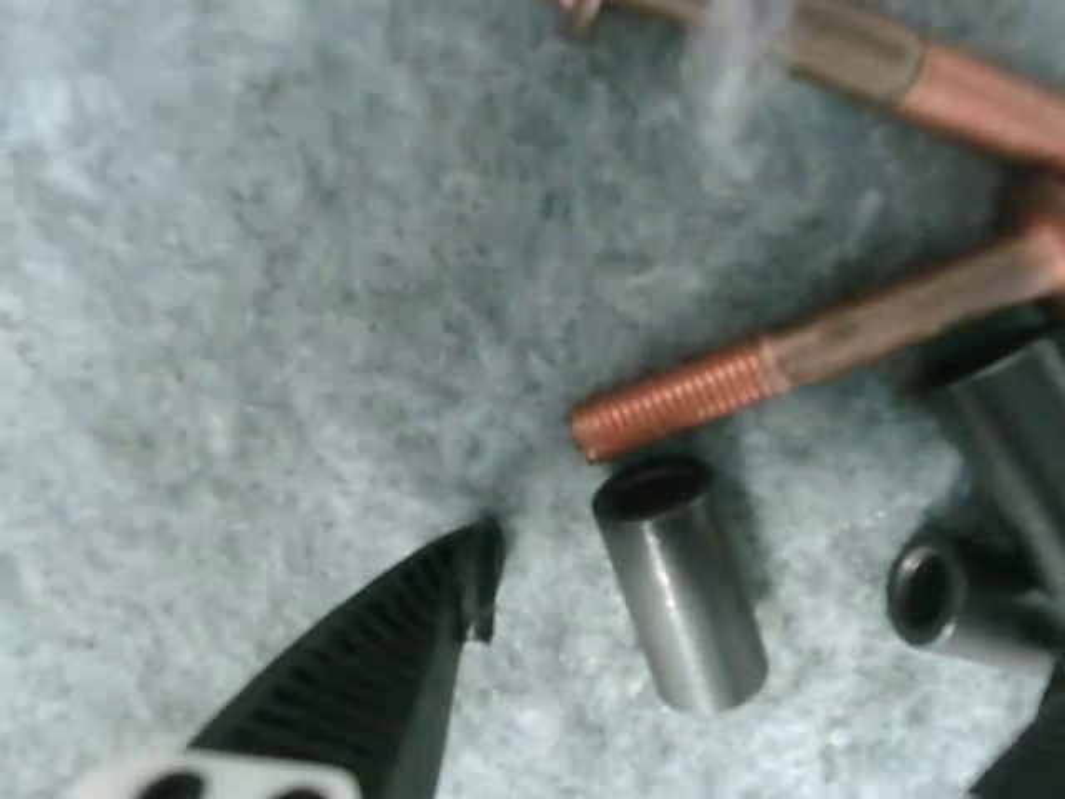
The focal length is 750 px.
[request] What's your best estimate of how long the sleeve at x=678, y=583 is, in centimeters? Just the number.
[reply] 4.1
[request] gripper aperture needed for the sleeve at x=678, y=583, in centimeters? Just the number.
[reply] 1.8
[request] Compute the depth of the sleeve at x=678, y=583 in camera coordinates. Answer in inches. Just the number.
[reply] 4.4
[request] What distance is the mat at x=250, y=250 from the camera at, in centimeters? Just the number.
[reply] 10.8
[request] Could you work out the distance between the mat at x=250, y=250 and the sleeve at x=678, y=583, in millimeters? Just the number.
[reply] 79
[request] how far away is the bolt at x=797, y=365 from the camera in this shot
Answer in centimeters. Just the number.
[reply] 10.5
